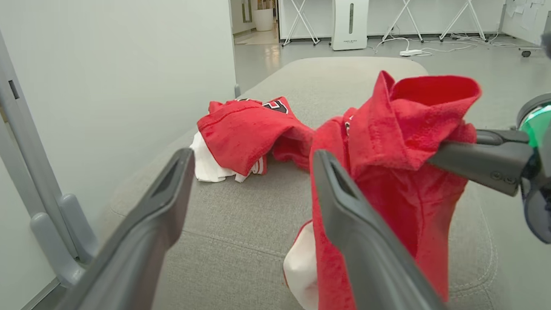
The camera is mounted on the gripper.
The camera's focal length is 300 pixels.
Q1. I want to know how far the point at [353, 29] is from the camera. Give it in cm.
A1. 316.8

Q2. How far back from the point at [225, 235] is the point at [11, 65] along the optical axis? Give it in cm.
A2. 11.5

Q3. Give me the range from the camera to the point at [503, 78]. Give it in cm.
A3. 216.5

Q4. Find the distance between the point at [119, 258] and the camera. Give it in cm.
A4. 6.2

Q5. From the camera's point of view, is the point at [160, 247] or the point at [269, 126] farther away?
A5. point at [269, 126]

Q6. How long would a straight line from the point at [160, 247] to the point at [11, 65] be? Give it in cm.
A6. 62.8

